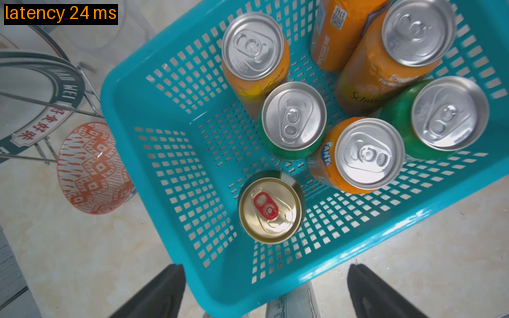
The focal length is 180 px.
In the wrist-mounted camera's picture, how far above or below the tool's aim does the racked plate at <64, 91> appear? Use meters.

0.068 metres up.

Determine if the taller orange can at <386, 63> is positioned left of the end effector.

No.

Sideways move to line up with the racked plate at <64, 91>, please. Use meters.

0.255 metres left.

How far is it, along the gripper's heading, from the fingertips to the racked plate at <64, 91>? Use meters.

Around 0.187 metres.

